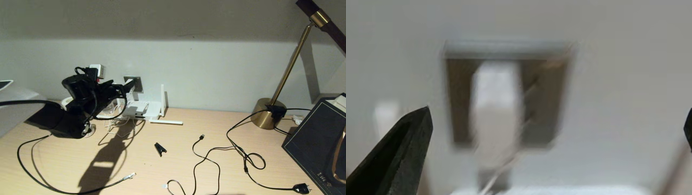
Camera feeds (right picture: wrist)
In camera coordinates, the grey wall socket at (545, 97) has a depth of 247 mm.
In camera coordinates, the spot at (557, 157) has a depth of 301 mm.
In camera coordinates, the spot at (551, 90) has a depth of 243 mm.
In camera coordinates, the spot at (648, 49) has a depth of 250 mm.
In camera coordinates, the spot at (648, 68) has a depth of 256 mm.
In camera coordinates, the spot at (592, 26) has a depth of 237 mm.
